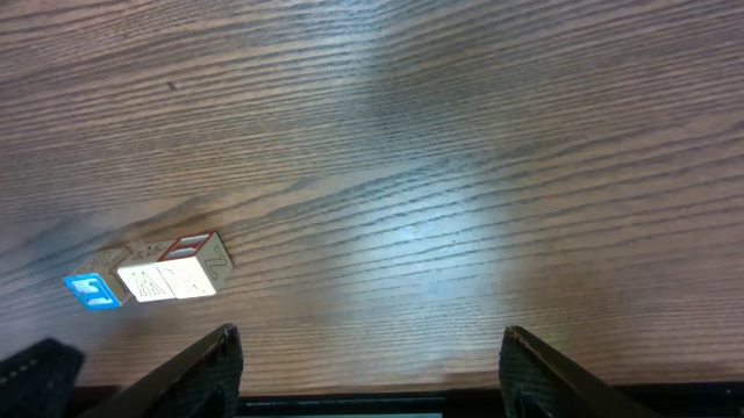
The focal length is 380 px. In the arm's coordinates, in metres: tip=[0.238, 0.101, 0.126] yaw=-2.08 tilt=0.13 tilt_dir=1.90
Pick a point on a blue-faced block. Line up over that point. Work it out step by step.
Blue-faced block: at (94, 283)
Where the gripper would land: (392, 149)
Offset right in the picture ≈ -0.197 m
Offset up in the picture ≈ -0.095 m
Picture right, in the arm's axes = (cos(yaw), sin(yaw)) = (cos(-2.08), sin(-2.08)) = (-0.487, -0.873)
Picture up, in the arm's axes = (-sin(yaw), cos(yaw)) = (0.873, -0.487)
Move = offset right · picture right + offset up · picture up = -0.197 · (-0.487, -0.873) + (-0.095) · (0.873, -0.487) = (0.013, 0.218) m
Target = tip + move = (0.238, 0.101) + (0.013, 0.218) = (0.251, 0.319) m
Length of the move = √(0.013² + 0.218²) = 0.218 m
Already lined up (within 0.02 m)? 0.218 ≥ 0.02, so no
